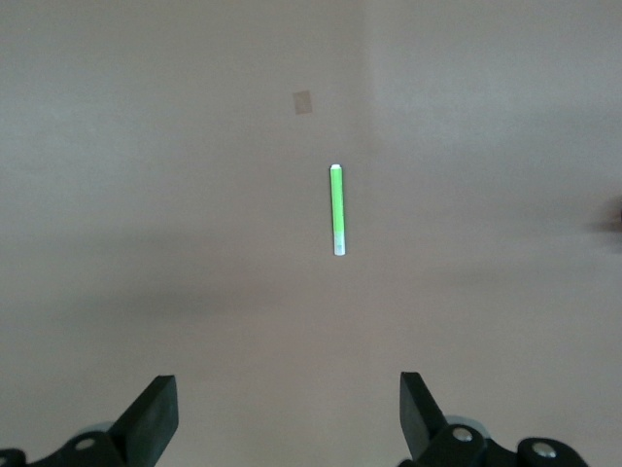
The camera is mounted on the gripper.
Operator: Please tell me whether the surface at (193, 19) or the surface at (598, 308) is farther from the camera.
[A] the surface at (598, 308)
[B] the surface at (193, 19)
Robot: A
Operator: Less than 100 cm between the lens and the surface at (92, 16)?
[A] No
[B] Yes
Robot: B
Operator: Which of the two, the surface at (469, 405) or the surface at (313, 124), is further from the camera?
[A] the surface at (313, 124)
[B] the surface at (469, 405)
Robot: B
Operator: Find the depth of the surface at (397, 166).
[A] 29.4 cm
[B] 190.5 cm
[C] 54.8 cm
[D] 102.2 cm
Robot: C
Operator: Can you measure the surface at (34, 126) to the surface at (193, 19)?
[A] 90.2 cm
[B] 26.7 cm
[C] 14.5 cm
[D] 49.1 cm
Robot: B
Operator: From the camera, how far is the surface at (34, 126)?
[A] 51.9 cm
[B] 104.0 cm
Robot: A
